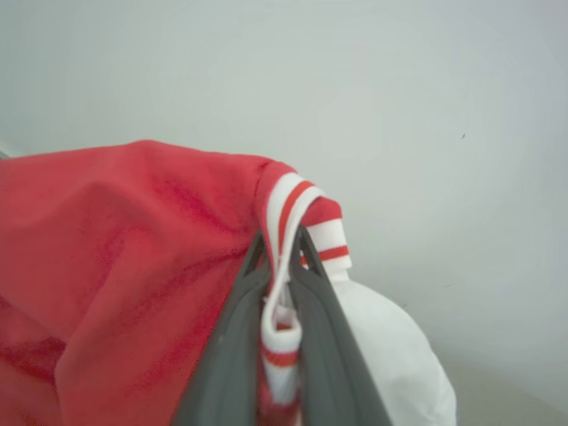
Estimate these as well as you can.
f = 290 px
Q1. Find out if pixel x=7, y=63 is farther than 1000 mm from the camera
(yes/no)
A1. no

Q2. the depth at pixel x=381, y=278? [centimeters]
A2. About 58.9 cm.

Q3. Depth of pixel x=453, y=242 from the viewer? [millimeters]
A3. Roughly 521 mm.

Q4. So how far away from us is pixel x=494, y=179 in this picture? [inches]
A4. Approximately 18.0 in.

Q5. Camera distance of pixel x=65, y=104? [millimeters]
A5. About 515 mm.

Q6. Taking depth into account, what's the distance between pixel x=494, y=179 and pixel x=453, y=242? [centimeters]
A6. My estimate is 12.7 cm.

